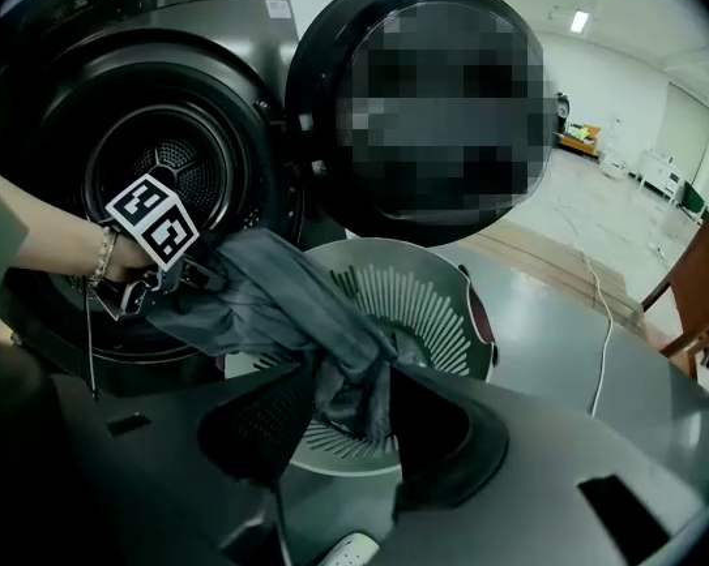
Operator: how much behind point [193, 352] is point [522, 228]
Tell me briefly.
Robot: That's about 63.4 cm.
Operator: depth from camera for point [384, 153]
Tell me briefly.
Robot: Point [384, 153] sits about 21.9 cm away.
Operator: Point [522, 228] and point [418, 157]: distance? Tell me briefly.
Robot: Roughly 115.6 cm.
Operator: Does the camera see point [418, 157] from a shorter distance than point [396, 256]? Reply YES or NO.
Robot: YES
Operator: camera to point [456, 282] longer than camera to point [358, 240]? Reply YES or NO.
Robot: NO
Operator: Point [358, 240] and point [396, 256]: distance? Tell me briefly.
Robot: Roughly 7.3 cm in a straight line.
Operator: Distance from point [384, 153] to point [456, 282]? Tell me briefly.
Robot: Roughly 20.5 cm in a straight line.
